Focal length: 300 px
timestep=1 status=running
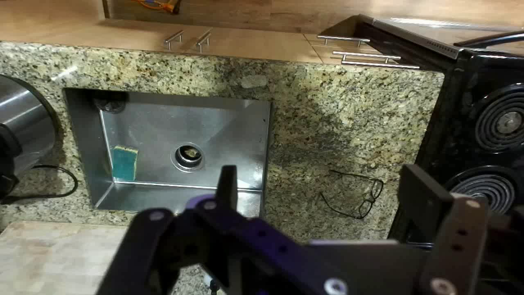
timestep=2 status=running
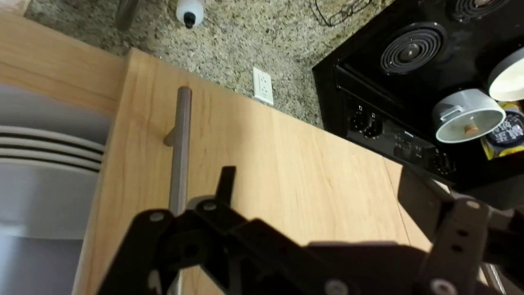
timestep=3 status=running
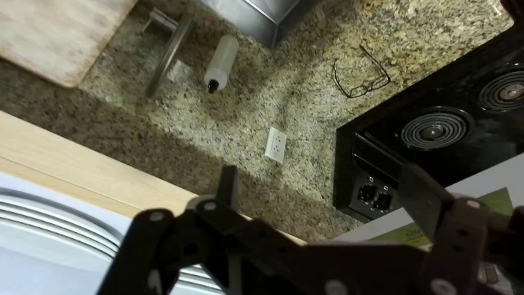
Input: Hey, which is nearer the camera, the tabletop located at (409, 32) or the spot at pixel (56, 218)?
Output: spot at pixel (56, 218)
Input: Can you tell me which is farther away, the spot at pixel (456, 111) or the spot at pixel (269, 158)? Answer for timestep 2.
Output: spot at pixel (456, 111)
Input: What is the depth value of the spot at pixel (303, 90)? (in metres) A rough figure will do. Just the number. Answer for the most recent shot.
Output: 1.02
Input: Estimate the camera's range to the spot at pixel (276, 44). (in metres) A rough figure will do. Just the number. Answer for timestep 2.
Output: 1.00
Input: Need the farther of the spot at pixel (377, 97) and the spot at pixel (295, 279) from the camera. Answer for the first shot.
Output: spot at pixel (377, 97)
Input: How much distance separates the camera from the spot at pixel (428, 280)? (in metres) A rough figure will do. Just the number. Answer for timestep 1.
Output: 0.07
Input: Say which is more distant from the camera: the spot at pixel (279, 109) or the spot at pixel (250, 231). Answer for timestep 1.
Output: spot at pixel (279, 109)
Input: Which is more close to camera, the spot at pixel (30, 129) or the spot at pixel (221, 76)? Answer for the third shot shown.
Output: spot at pixel (30, 129)
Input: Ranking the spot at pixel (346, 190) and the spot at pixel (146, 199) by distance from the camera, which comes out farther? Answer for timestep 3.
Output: spot at pixel (346, 190)
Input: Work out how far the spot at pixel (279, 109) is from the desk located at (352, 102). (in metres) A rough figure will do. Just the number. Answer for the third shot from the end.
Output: 0.18
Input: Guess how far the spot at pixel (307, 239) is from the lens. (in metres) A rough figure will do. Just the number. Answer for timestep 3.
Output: 0.89
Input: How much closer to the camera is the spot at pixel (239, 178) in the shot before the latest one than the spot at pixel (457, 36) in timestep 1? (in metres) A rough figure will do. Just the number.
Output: 0.52
